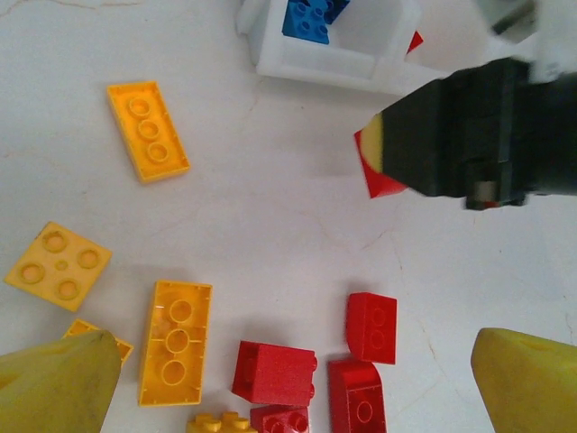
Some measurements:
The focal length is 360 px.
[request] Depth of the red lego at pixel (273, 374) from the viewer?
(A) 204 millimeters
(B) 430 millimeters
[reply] A
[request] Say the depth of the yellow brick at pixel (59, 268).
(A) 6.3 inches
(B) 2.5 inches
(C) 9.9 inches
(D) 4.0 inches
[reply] A
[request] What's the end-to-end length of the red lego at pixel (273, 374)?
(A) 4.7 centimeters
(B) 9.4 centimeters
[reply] A
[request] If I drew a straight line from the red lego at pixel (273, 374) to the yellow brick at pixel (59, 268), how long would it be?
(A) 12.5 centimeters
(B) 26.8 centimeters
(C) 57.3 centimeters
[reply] A
